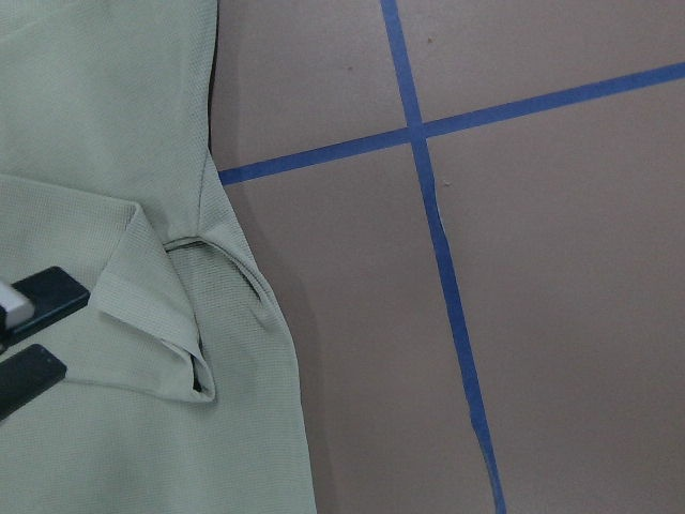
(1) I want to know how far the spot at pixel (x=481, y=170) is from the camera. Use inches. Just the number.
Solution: 12.6
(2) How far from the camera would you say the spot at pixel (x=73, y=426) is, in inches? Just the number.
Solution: 13.2
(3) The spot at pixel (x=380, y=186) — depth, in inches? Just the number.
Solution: 12.8
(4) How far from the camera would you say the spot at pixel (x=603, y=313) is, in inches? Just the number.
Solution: 12.3
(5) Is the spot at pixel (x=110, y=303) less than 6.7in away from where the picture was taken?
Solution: nope
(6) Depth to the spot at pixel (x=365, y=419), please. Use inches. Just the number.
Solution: 12.7
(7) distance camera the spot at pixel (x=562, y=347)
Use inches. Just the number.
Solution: 12.4
